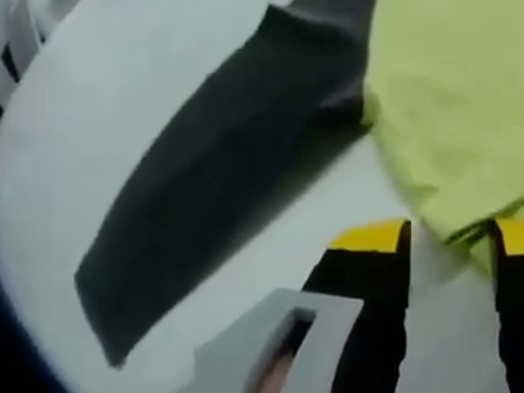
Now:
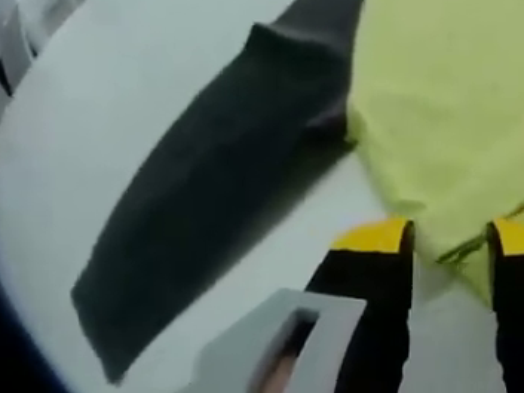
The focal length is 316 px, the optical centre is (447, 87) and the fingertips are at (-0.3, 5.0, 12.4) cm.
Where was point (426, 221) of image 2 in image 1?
[436, 206]
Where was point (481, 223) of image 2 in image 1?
[492, 208]
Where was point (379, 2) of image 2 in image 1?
out of view
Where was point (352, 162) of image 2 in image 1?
[366, 144]
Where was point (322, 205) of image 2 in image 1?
[335, 187]
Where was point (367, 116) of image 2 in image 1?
[383, 97]
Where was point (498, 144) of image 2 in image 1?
[512, 130]
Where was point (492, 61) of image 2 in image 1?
[507, 47]
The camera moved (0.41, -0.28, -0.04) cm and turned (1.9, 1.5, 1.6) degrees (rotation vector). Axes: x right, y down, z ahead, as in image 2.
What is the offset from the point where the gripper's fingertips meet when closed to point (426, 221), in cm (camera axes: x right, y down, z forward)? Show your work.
In image 1: (436, 206)
Lens distortion: small
Corrected for the turn = (436, 206) rotated by (-1.9, -1.5, -1.6) degrees = (431, 219)
Disparity in x = 431 - 426 = 5 px, too small to triangulate
Estimated depth ≈ 13.2 cm
Right of the camera ≈ -1.0 cm
Down from the camera ≈ 6.0 cm
Offset = (right, down, depth) - fingertips = (-1.0, 6.0, 13.2) - (-0.3, 5.0, 12.4) = (-0.7, 1.0, 0.8) cm
Between the fingers? maybe
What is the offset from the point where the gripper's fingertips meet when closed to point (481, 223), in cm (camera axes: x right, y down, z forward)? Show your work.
In image 1: (492, 208)
Lens distortion: small
Corrected for the turn = (492, 208) rotated by (-1.9, -1.5, -1.6) degrees = (488, 219)
Disparity in x = 488 - 481 = 7 px, too small to triangulate
Estimated depth ≈ 13.0 cm
Right of the camera ≈ 1.5 cm
Down from the camera ≈ 6.0 cm
Offset = (right, down, depth) - fingertips = (1.5, 6.0, 13.0) - (-0.3, 5.0, 12.4) = (1.8, 1.0, 0.6) cm
Between the fingers? maybe
